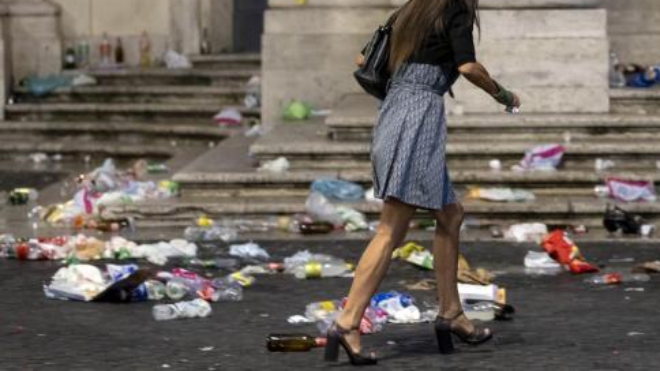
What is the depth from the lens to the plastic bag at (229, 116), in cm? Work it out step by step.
Opposite edges: (213, 116), (242, 116)
Actual span across the line of sight ≈ 25.8 cm
Span in the image = 242 - 213 = 29 px
Focal length ≈ 2380 px
Distance from the camera = focal length · actual span / span in the image = 2380 · 25.8 / 29 = 2117.4 cm
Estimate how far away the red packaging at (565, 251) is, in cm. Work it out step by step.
Opposite edges: (552, 229), (590, 273)
Actual span across the line of sight ≈ 33.2 cm
Span in the image = √((590 - 552)² + (273 - 229)²) = 58 px
Distance from the camera = focal length · actual span / span in the image = 2380 · 33.2 / 58 = 1362.3 cm
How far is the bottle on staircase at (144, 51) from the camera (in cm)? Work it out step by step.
Opposite edges: (145, 31), (145, 66)
Actual span across the line of sight ≈ 35.1 cm
Span in the image = 66 - 31 = 35 px
Distance from the camera = focal length · actual span / span in the image = 2380 · 35.1 / 35 = 2386.8 cm
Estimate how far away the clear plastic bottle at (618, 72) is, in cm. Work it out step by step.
Opposite edges: (614, 52), (618, 87)
Actual span across the line of sight ≈ 28.3 cm
Span in the image = √((618 - 614)² + (87 - 52)²) = 35 px
Distance from the camera = focal length · actual span / span in the image = 2380 · 28.3 / 35 = 1924.4 cm
